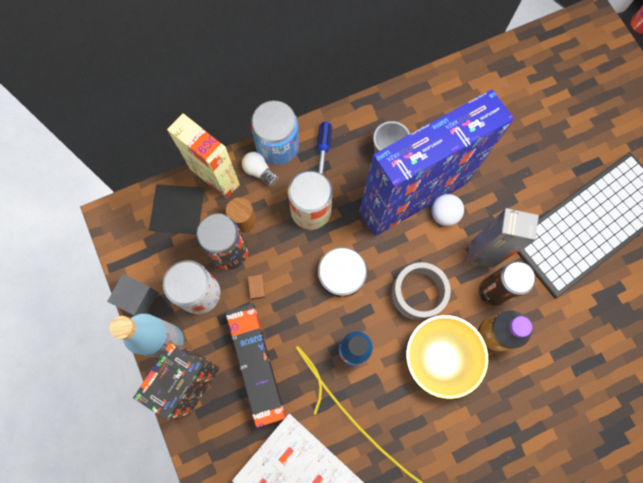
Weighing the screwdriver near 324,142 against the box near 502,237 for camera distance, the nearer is the box.
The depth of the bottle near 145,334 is 0.79 meters.
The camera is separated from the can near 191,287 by 0.87 meters.
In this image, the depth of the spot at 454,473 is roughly 0.91 meters.
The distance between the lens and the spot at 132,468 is 1.58 meters.
